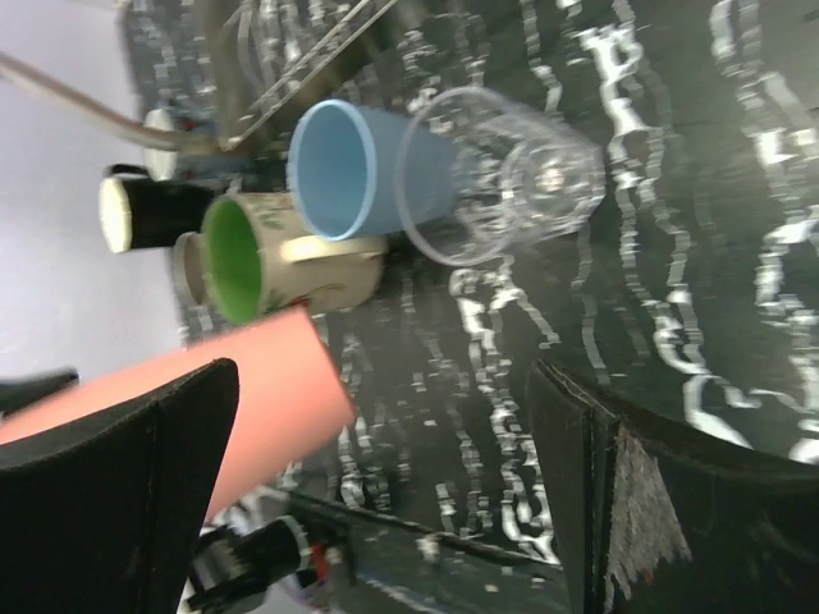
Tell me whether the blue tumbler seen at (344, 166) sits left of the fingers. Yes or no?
Yes
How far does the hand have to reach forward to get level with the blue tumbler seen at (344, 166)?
200 millimeters.
